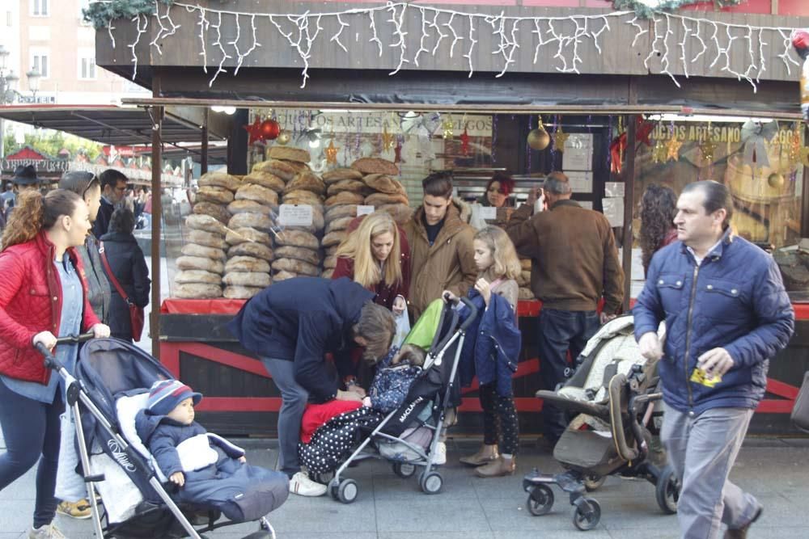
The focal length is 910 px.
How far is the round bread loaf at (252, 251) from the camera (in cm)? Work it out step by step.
Edge pixels: (228, 249), (273, 252)
True span ≈ 32.7 cm
Span in pixels = √((273 - 228)² + (252 - 249)²) = 45 px
Distance = focal length · true span / span in pixels = 910 · 32.7 / 45 = 661.3 cm
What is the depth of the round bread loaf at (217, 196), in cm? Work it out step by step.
Edge pixels: (196, 191), (233, 197)
True span ≈ 28.2 cm
Span in pixels = √((233 - 196)² + (197 - 191)²) = 37 px
Distance = focal length · true span / span in pixels = 910 · 28.2 / 37 = 693.6 cm
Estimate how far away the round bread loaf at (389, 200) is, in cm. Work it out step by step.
Edge pixels: (364, 200), (408, 200)
True span ≈ 33.9 cm
Span in pixels = 408 - 364 = 44 px
Distance = focal length · true span / span in pixels = 910 · 33.9 / 44 = 701.1 cm
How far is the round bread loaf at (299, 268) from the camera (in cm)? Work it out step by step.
Edge pixels: (272, 262), (319, 274)
True span ≈ 36.1 cm
Span in pixels = √((319 - 272)² + (274 - 262)²) = 49 px
Distance = focal length · true span / span in pixels = 910 · 36.1 / 49 = 670.4 cm
